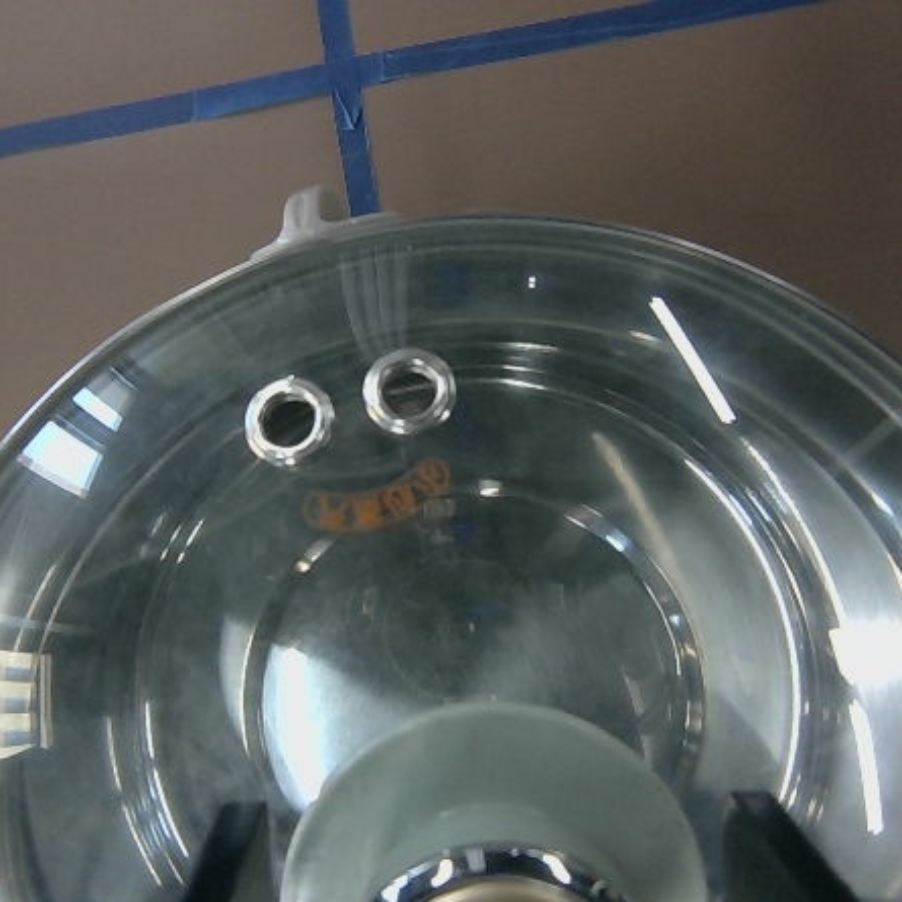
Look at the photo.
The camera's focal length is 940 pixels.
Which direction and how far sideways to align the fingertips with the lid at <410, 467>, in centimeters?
Left 1.6 cm
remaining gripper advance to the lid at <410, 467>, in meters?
0.095 m
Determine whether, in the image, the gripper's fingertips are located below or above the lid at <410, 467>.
Below
